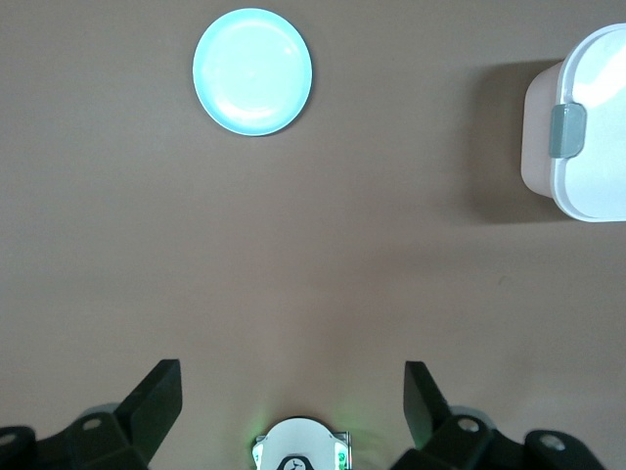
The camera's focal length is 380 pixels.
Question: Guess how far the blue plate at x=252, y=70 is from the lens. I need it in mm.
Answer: About 594 millimetres.

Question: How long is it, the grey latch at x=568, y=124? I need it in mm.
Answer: Maybe 65 millimetres.

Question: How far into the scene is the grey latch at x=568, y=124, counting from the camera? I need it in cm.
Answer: Roughly 46.5 centimetres.

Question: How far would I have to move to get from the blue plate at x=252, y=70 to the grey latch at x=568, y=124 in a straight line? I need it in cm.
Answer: approx 44.9 centimetres

